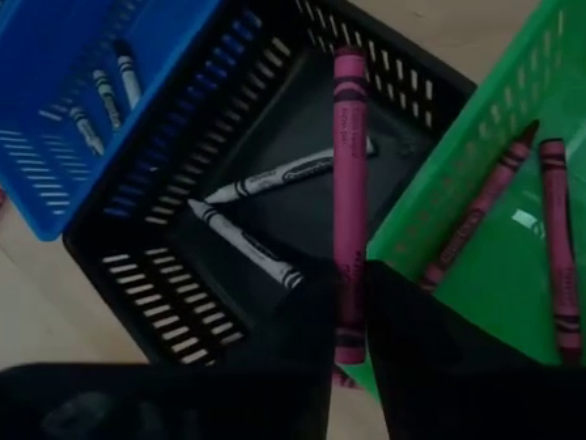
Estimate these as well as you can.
**How much do the fingers need to go left or right to get in line with the maroon crayon @ (349, 165) (centimeters)?**
Left by 0.2 cm.

**Using the camera on my hand, how far up or down is the maroon crayon @ (349, 165) from where I point (centimeters)?**
Up by 3.1 cm.

